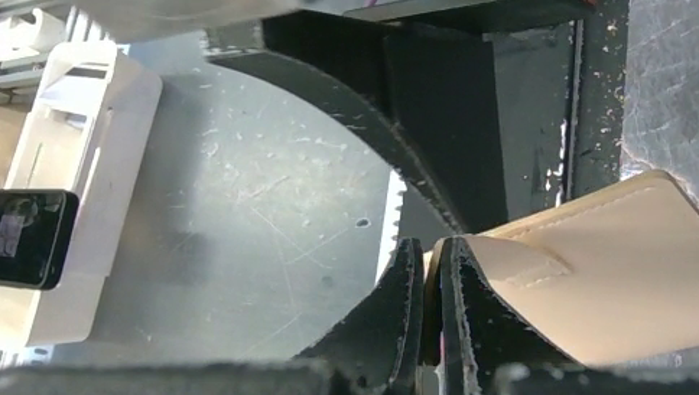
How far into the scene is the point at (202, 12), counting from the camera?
2.8 in from the camera.
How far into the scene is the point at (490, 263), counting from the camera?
7.2 in from the camera.
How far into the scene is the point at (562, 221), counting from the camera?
6.5 in from the camera.
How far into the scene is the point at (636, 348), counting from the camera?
8.0 in from the camera.
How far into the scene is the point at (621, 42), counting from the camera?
15.1 in from the camera.
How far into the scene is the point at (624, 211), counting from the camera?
6.2 in from the camera.
